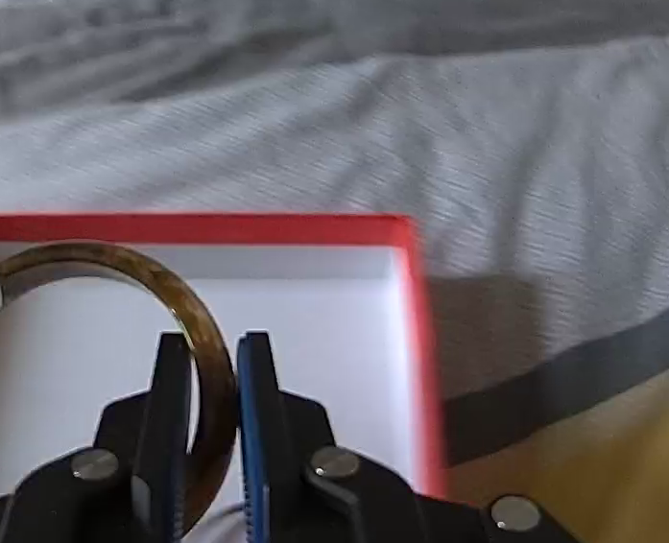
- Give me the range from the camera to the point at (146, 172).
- ~24.7 cm
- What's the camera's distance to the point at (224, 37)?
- ~31.6 cm
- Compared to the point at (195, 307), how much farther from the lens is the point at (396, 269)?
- ~8.2 cm
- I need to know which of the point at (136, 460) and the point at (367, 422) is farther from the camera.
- the point at (367, 422)
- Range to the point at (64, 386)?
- ~19.1 cm
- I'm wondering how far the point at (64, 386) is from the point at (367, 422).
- ~10.6 cm
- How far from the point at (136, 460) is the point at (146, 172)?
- ~18.8 cm
